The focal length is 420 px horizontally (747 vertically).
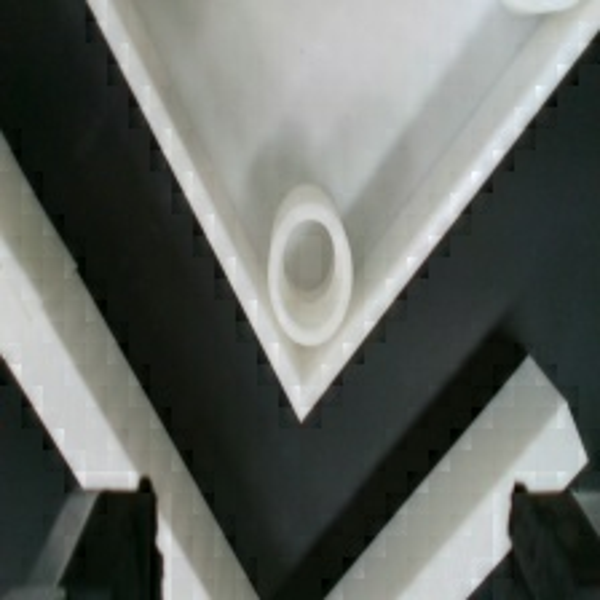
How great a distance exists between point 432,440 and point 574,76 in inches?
4.33

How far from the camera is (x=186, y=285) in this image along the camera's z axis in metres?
0.189

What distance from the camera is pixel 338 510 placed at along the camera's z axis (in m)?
0.212

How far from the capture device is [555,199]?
19.1 cm

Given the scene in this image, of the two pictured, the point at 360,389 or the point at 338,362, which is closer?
the point at 338,362

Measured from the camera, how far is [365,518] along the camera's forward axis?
21.4 cm

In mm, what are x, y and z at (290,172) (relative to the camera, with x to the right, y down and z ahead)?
(-6, -30, 183)

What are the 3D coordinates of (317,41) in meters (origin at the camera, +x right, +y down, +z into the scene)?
(0.005, -0.059, 0.174)

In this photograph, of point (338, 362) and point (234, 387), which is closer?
point (338, 362)

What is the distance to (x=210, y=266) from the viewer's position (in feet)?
0.617

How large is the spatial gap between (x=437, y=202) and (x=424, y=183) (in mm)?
20

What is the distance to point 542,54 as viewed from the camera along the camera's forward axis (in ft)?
0.533

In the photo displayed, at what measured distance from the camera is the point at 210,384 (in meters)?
0.198

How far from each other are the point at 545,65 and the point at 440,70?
39mm

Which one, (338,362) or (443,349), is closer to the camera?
(338,362)

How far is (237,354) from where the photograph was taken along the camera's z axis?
0.643ft

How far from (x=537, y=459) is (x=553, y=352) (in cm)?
3.9

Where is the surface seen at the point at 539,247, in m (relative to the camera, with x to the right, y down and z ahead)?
(0.108, -0.012, 0.194)

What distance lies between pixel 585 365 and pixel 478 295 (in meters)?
0.059

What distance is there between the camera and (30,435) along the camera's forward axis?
0.661ft

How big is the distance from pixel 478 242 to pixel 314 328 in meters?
0.081
